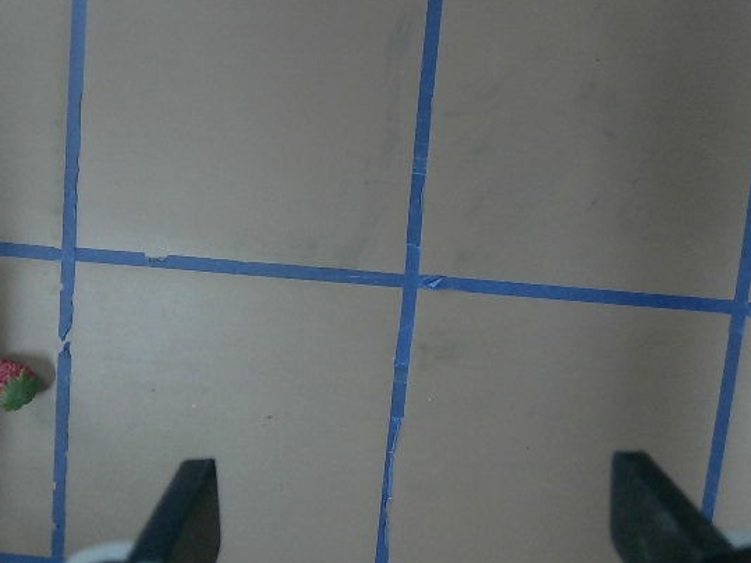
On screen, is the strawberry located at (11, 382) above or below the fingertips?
Above.
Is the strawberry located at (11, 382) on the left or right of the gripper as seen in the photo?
left
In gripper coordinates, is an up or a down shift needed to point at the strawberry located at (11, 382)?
Down.
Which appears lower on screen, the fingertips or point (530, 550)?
Point (530, 550).
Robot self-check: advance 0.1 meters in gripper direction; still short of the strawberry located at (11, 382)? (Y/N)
Y.
